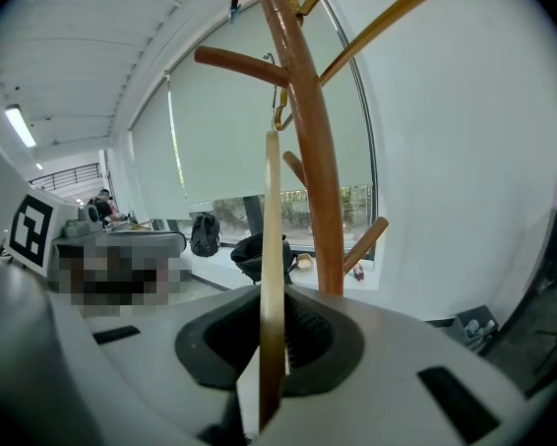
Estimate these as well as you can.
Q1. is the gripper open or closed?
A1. it's hard to say for sure, since the gripper's jaws can't be made out clearly here.

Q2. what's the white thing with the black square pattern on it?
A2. a printed marker tag

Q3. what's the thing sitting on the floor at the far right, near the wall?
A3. it looks like a small dark bin or box with some pale stuff inside.

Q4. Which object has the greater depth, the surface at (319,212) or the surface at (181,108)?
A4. the surface at (181,108)

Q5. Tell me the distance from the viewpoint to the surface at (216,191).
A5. ~122.5 centimeters

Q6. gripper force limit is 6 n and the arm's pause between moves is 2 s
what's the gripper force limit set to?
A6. the gripper force limit is 6 n.

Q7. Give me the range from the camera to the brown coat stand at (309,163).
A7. ~12.6 centimeters

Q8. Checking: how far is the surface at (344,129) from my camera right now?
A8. ~67.9 centimeters

